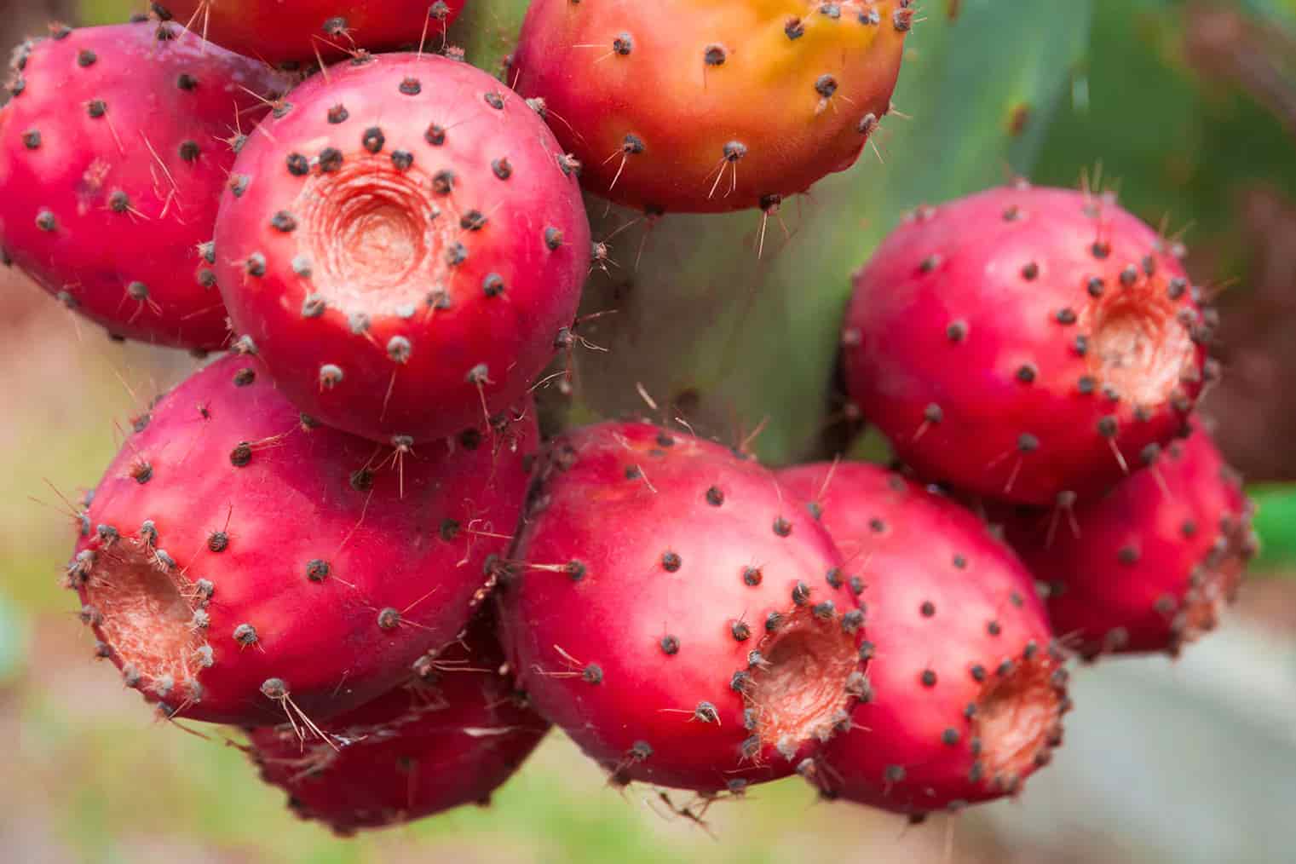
Question: width check, the ripe cactus fruit seen at <285, 553> vs 3 cm: is it wider
Yes or no?
Answer: yes

Question: i need the depth for the ripe cactus fruit seen at <285, 553>
(Unit: cm) No need to be exact. Reply in plain English.
Answer: Maybe 30 cm.

